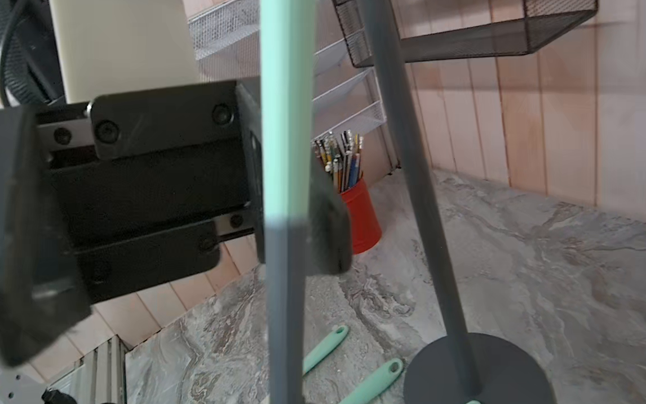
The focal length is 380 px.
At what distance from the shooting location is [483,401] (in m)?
0.397

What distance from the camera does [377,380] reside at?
44.3 centimetres

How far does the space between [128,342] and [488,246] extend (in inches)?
27.29

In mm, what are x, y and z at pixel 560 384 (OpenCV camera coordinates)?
(231, 168, 391)

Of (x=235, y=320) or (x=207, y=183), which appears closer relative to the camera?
(x=207, y=183)

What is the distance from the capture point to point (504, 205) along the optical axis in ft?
2.131

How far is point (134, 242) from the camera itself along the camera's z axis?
0.421ft

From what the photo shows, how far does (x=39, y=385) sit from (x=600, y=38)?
2.554 feet

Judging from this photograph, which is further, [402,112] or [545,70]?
[545,70]

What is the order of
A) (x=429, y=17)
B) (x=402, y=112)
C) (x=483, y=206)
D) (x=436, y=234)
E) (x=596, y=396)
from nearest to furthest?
1. (x=402, y=112)
2. (x=436, y=234)
3. (x=596, y=396)
4. (x=483, y=206)
5. (x=429, y=17)

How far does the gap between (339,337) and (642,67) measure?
485 millimetres

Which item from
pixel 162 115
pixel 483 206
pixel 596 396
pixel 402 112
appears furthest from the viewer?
pixel 483 206

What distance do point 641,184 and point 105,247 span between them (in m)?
0.654

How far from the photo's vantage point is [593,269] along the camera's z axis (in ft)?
1.604

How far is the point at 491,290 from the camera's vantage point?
51.6 cm

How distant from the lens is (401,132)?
282mm

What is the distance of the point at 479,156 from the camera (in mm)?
775

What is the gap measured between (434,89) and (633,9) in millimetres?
349

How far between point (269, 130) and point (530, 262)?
558 millimetres

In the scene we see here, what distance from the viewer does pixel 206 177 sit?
0.454ft

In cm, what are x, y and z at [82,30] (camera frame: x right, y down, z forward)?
(-8.7, -5.8, 13.1)

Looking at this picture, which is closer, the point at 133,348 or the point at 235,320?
the point at 235,320

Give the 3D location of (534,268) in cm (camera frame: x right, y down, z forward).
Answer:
(27.4, 8.3, 52.2)
